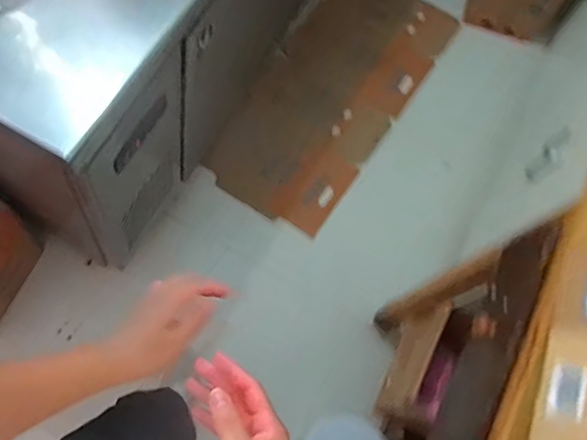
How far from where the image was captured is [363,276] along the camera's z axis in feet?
5.008

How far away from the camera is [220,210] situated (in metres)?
1.475

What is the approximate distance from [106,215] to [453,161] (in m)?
1.216

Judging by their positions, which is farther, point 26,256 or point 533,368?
point 26,256

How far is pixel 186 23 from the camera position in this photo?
0.806 metres

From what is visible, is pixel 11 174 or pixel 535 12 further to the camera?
pixel 535 12

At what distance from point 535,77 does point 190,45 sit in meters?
1.283

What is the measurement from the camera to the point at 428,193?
1.684 m

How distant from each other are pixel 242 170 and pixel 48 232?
25.04 inches

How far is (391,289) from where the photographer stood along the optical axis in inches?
59.21

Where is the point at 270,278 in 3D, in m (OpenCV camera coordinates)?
(-0.078, 0.175, 1.482)

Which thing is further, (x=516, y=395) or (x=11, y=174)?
(x=11, y=174)

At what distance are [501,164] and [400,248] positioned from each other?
1.422 ft

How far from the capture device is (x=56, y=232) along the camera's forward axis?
1400mm

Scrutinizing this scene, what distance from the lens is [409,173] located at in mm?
1707

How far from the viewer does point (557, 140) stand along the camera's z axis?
133.0 cm

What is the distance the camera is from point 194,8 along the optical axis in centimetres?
80.7

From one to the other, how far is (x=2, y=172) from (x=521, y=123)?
1.580 meters

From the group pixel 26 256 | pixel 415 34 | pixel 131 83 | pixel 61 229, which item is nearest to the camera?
pixel 131 83

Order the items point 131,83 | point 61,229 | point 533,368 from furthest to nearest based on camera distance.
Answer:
point 61,229, point 131,83, point 533,368

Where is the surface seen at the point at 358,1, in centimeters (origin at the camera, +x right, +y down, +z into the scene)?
(21.3, -79.2, 191.2)

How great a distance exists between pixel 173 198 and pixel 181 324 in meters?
1.014

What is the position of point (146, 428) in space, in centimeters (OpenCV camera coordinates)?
(-27.5, 39.1, 86.4)
